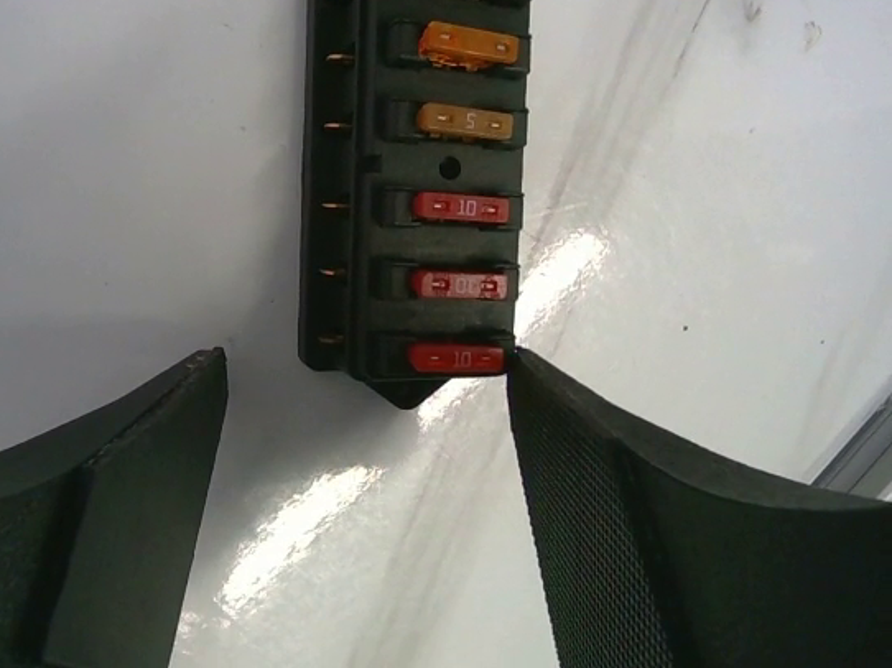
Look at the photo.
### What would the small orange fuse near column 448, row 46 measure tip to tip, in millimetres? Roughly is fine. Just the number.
21

